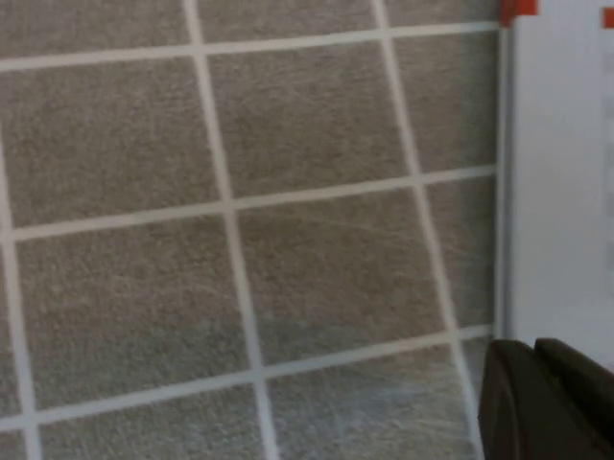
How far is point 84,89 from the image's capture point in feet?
0.551

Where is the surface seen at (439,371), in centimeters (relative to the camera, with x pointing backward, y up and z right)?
(-16.6, -3.8, 3.9)

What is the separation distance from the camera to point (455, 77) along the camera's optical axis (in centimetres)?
18.9

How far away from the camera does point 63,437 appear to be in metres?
0.147

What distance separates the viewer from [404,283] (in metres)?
0.170

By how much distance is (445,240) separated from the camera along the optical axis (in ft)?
0.576

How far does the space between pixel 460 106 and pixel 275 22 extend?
64 millimetres

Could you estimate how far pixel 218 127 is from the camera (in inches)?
6.77

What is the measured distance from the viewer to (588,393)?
0.295ft

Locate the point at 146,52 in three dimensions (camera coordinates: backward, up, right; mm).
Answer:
(-173, 55, -47)

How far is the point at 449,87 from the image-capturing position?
18.8cm

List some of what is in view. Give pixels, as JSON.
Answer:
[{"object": "book", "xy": [556, 192]}]

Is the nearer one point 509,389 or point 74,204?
point 509,389

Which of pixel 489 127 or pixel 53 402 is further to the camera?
pixel 489 127

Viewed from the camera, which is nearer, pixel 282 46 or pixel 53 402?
pixel 53 402

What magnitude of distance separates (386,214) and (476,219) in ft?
0.093

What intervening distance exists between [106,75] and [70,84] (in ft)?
0.034

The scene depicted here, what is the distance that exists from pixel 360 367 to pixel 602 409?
82mm
